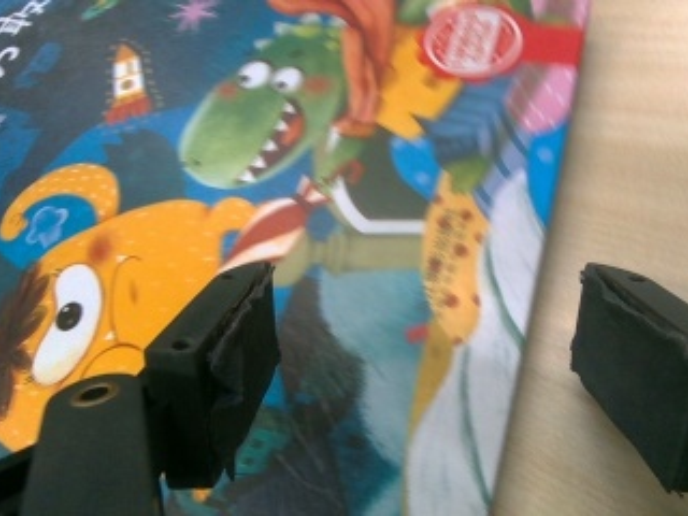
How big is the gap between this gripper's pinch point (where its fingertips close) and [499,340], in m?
0.026

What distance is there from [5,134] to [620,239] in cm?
22.6

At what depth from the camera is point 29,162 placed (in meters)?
0.183

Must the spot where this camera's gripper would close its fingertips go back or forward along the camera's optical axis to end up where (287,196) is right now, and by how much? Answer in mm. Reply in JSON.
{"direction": "forward", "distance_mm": 38}

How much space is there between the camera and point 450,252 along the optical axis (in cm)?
12.8

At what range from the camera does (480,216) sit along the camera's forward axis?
0.427ft

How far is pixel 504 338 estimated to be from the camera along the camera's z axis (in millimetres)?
117

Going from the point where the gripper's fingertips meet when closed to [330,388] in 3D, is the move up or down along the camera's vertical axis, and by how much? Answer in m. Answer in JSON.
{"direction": "down", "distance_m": 0.020}

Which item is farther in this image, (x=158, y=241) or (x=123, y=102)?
(x=123, y=102)

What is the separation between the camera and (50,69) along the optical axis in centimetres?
20.5

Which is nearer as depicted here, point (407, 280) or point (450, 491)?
point (450, 491)

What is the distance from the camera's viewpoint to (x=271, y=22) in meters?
0.183

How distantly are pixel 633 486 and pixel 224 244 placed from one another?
0.125 m

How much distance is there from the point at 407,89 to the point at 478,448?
4.41 inches

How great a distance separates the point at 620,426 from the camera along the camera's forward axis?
78 millimetres

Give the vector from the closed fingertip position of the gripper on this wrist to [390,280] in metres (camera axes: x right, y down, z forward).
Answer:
(-0.005, -0.002, 0.018)

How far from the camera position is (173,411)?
0.232 ft

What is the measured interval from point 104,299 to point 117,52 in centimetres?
11.5

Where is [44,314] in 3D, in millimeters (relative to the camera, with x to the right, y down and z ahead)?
(-94, 18, 153)

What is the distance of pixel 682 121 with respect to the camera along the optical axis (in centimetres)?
13.2

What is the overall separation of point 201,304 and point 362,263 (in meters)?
0.059

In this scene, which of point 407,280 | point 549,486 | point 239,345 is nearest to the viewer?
point 239,345

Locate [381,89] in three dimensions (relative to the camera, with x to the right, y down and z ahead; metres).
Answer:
(0.013, -0.057, 0.157)

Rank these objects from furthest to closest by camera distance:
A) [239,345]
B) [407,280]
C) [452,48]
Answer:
[452,48], [407,280], [239,345]

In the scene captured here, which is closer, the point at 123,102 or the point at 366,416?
the point at 366,416

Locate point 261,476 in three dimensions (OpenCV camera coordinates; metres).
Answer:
(-0.017, 0.046, 0.100)
